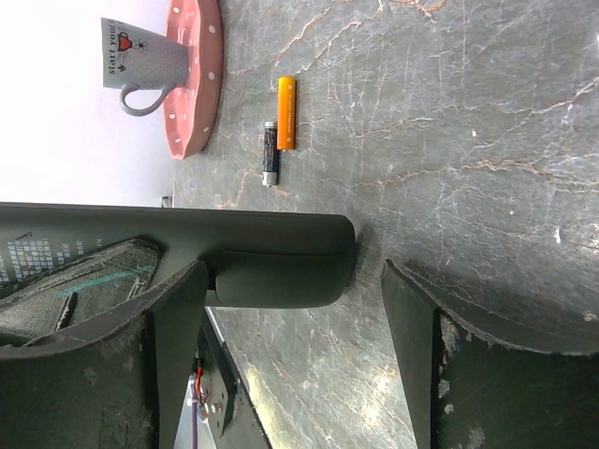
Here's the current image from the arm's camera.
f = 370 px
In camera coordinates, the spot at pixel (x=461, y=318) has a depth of 0.088 m.
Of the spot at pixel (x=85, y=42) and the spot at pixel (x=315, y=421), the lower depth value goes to the spot at pixel (x=315, y=421).
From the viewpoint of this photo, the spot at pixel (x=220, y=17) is 0.340 m away.
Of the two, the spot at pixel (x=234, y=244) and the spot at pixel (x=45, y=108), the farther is the spot at pixel (x=45, y=108).
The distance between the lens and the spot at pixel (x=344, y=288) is 0.172 m.
